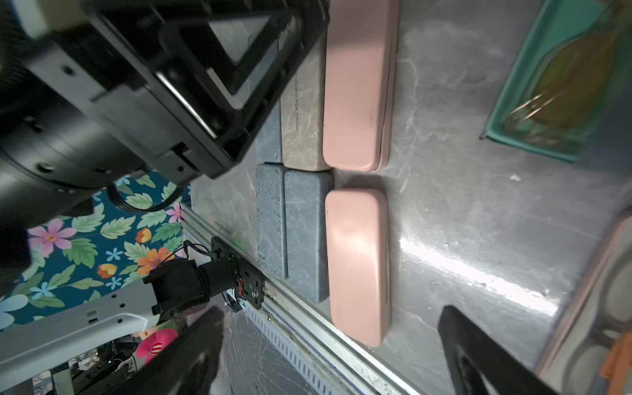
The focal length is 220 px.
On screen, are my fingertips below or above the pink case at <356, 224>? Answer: The fingertips appear below the pink case at <356, 224> in the camera image.
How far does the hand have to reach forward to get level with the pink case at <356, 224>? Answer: 13.3 centimetres ahead.
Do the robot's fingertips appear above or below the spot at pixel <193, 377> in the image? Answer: In the image, the robot's fingertips are above the spot at pixel <193, 377>.
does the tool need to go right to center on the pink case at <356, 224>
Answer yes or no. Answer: yes
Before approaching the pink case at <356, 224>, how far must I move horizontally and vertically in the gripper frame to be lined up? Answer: It's 3.4 centimetres to the right and 4.4 centimetres down.
